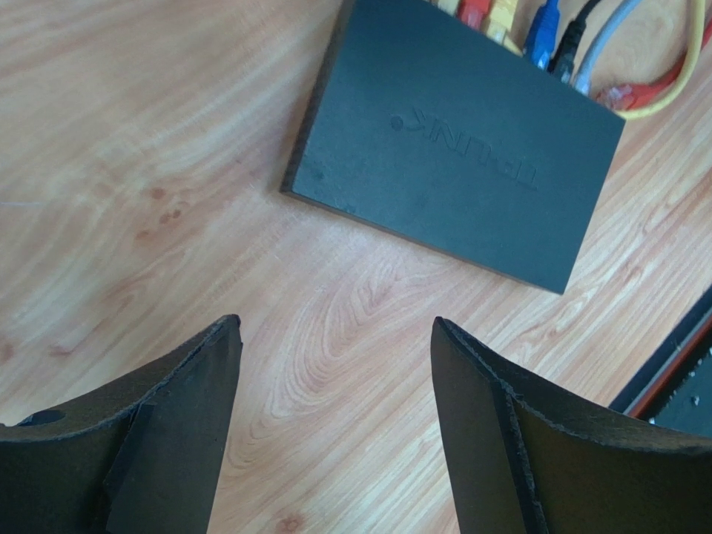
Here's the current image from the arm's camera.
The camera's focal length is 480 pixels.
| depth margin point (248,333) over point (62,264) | 33mm. |
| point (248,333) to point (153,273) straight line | 51mm. |
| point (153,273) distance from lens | 207mm. |
